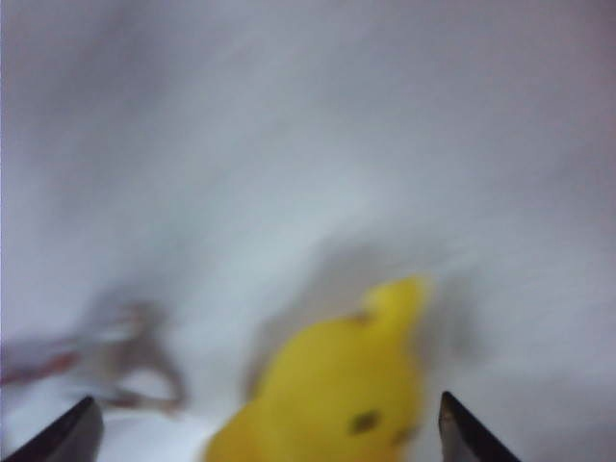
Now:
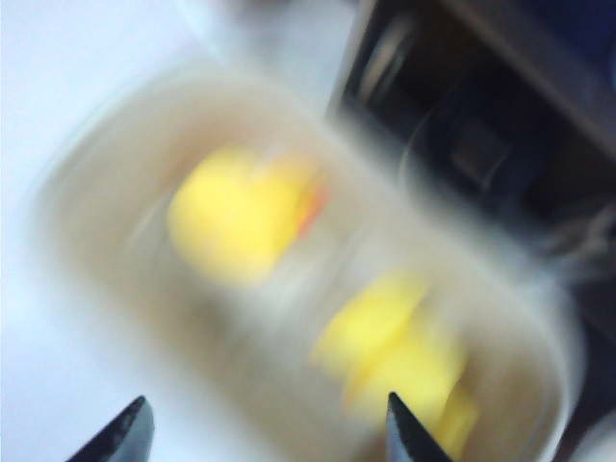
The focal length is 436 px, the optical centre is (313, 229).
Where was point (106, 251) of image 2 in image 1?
out of view
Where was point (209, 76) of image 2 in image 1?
out of view
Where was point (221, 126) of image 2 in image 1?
out of view
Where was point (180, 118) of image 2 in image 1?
out of view
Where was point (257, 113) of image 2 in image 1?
out of view
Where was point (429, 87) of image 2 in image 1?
out of view
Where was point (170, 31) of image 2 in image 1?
out of view
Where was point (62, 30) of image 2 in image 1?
out of view
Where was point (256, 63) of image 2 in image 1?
out of view
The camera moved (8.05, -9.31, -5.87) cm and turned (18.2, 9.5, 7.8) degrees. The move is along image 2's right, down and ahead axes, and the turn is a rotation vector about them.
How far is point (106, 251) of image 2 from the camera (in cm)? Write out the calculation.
Same point in image 1: out of view, so can't triangulate
Estimated depth ~ 18.9 cm
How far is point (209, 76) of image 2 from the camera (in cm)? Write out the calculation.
Same point in image 1: out of view, so can't triangulate
Estimated depth ~ 20.8 cm
